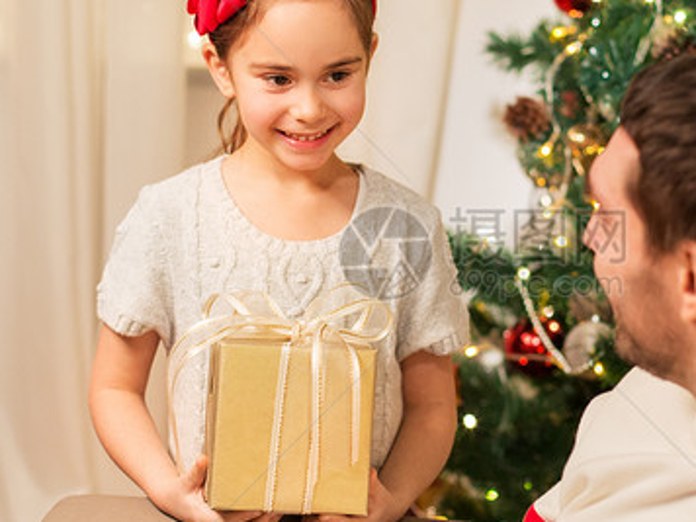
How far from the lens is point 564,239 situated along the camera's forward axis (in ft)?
7.14

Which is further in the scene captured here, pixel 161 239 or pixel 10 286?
pixel 10 286

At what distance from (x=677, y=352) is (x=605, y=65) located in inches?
37.0

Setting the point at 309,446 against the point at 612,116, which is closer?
the point at 309,446

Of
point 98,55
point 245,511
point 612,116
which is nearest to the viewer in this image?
point 245,511

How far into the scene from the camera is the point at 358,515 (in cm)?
143

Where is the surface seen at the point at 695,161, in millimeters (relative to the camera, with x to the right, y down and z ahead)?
(290, -84, 1121)

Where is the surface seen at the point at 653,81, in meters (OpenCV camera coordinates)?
(0.27, -0.16, 1.20)

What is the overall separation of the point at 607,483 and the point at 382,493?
375mm

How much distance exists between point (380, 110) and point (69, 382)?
0.76m

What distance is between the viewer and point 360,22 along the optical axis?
1497 millimetres

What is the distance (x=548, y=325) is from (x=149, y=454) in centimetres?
85

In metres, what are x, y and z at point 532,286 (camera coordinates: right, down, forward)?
(0.30, 0.04, 2.22)

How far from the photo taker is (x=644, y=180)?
1168 millimetres

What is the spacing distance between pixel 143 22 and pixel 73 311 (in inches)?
21.1

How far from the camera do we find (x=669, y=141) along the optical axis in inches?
45.0

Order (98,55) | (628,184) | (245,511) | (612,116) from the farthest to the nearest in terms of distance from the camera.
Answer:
1. (98,55)
2. (612,116)
3. (245,511)
4. (628,184)

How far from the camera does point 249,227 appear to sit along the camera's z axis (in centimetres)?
159

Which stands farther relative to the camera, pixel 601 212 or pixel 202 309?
pixel 202 309

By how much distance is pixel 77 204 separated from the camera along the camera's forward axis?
249cm

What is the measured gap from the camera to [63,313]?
2520 millimetres

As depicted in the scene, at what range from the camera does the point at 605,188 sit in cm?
122

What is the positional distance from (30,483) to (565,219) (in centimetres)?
115
